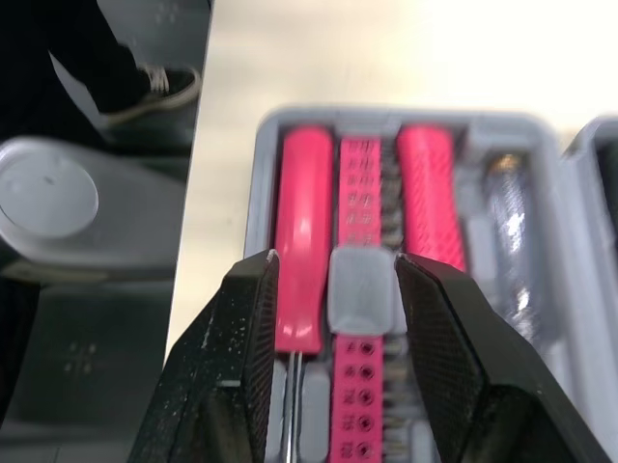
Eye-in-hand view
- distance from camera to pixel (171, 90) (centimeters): 103.1
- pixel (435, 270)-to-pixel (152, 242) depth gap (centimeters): 20.7
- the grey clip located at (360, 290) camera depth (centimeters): 13.4
